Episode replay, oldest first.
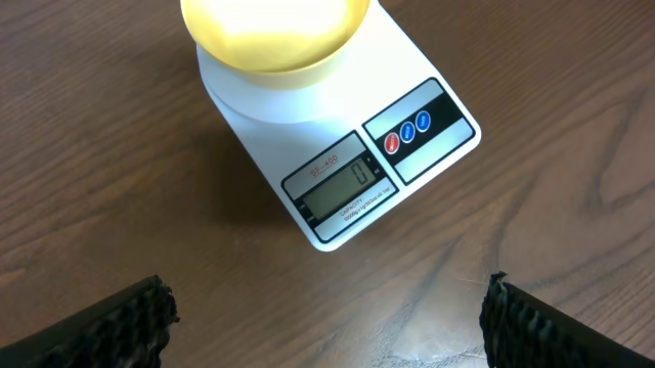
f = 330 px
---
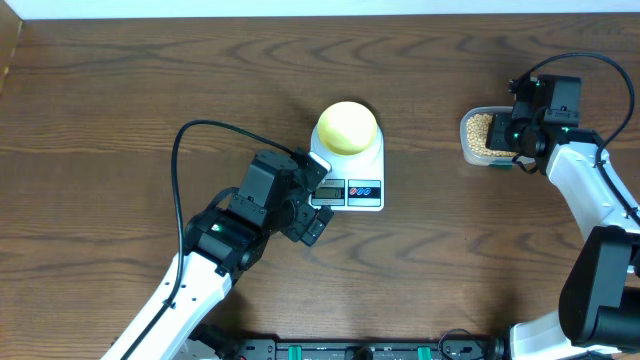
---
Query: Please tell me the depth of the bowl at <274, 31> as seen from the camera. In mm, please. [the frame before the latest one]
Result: It's about 238 millimetres away.
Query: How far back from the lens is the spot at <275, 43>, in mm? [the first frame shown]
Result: It's 238 millimetres away.
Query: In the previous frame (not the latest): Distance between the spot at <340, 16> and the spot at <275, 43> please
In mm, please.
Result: Roughly 49 millimetres in a straight line.
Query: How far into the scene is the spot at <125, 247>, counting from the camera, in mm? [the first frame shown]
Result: Roughly 256 millimetres.
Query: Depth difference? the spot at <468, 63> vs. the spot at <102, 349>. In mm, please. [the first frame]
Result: Approximately 202 millimetres.
